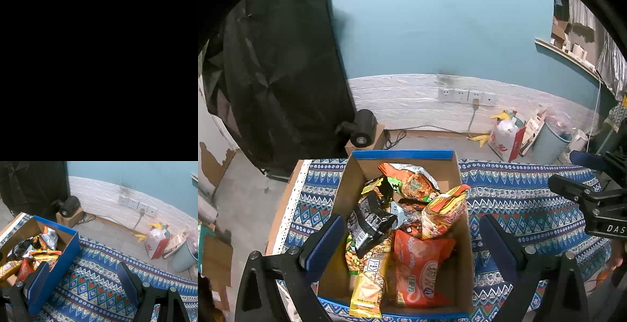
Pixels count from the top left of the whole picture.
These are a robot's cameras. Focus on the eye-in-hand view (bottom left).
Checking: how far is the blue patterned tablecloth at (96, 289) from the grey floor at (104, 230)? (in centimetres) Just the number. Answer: 72.6
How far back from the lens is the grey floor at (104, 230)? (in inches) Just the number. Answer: 38.9
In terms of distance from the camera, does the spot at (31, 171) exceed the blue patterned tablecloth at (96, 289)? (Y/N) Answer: Y
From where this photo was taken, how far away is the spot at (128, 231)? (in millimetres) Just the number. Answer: 995
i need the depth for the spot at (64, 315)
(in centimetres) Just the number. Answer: 24.0
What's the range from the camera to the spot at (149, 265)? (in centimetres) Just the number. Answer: 37.2
